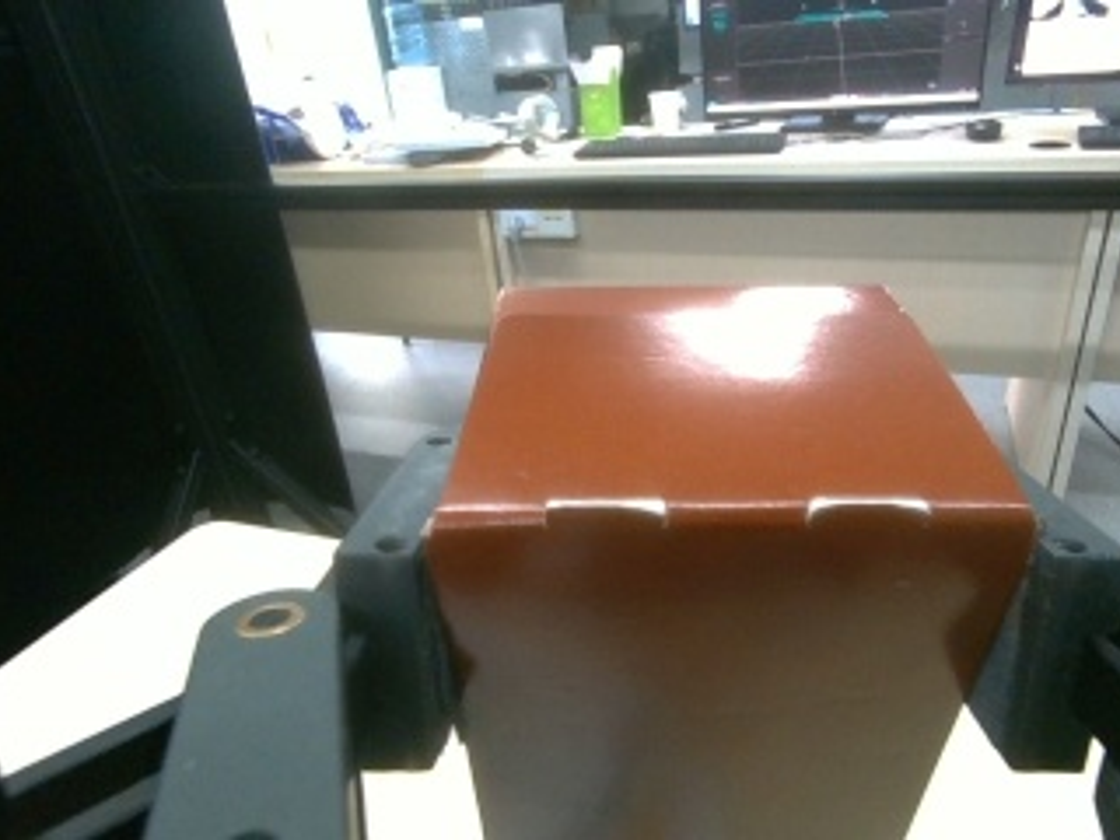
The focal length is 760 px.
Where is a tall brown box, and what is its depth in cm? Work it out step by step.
Position in the image: (733, 523)
Endpoints: (432, 563), (1023, 563)
Size in pixels = 1023 - 432 = 591 px
Physical size ≈ 5.5 cm
Distance = focal length · physical size / size in pixels = 760 · 5.5 / 591 = 7.1 cm
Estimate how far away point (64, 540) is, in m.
1.31
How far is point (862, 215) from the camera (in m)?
1.44
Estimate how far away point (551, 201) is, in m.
1.12
